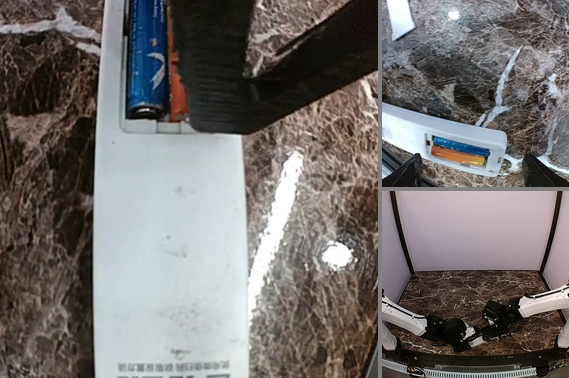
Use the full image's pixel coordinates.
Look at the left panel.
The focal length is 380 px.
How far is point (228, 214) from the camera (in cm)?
8.5
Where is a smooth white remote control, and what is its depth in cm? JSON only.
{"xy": [171, 241], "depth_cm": 8.3}
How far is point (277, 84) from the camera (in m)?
0.061
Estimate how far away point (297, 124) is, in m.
0.114
